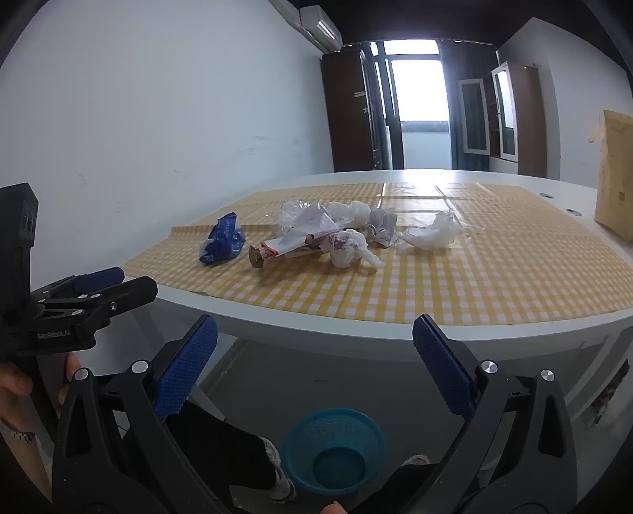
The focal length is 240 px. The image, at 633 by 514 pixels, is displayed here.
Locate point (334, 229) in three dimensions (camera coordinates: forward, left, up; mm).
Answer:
(352, -29, 30)

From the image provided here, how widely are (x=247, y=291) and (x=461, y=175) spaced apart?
3.529ft

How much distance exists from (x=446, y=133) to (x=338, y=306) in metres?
3.856

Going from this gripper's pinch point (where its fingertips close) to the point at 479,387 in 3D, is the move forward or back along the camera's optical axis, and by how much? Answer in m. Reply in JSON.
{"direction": "back", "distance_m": 0.067}

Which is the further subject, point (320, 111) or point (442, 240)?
point (320, 111)

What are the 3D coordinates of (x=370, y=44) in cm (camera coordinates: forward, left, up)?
(260.3, -84.4, 308.2)

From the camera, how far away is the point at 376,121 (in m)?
2.626

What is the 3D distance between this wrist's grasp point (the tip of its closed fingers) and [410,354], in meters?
0.144

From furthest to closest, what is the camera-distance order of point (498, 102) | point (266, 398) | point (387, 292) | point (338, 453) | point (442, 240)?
1. point (498, 102)
2. point (266, 398)
3. point (338, 453)
4. point (442, 240)
5. point (387, 292)

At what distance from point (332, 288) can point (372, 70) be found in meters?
3.663

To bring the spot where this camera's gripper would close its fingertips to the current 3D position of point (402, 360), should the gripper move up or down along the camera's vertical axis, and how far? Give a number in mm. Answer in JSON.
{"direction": "down", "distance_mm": 77}

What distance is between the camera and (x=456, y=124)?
2.662 meters

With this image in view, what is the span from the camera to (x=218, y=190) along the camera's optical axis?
102.3 cm

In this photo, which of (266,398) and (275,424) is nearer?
(275,424)

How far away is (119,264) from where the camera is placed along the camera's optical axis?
51.9 cm

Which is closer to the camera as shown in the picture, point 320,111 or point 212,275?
point 212,275

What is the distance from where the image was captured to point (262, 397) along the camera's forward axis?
2.977ft

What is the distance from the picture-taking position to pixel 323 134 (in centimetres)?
229.4

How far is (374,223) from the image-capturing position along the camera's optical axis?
407 mm

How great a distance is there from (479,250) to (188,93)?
3.672 ft

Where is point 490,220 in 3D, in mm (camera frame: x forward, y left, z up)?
(441, -397, 67)

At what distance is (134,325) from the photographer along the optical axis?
0.627 m

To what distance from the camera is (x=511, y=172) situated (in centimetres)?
189.0

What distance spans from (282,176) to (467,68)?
10.410 ft

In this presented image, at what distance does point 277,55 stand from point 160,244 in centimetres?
162.1

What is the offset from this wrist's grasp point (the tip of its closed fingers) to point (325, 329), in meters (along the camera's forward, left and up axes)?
(0.114, -0.010, -0.045)

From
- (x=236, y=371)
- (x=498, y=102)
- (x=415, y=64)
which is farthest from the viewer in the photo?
(x=415, y=64)
